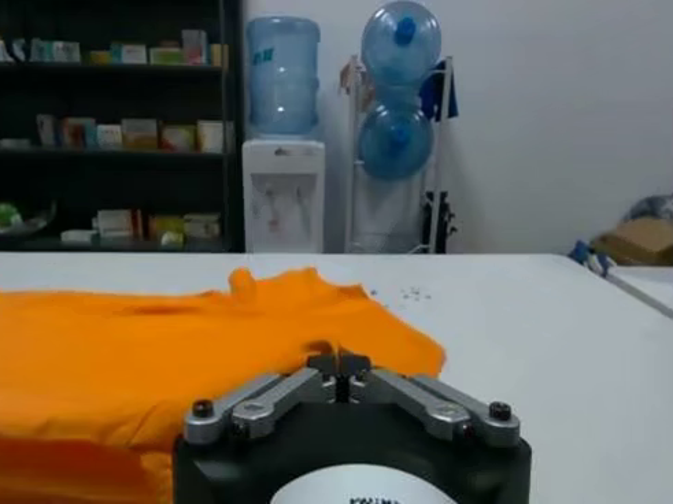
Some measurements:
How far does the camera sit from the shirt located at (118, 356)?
41.7 centimeters.

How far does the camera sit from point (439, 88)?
158.4 centimeters.

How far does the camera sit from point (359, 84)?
161.2 centimeters.

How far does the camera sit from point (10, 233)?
172.6 centimeters.

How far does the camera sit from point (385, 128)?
154.7 centimeters.

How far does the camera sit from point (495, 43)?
184.8 centimeters.

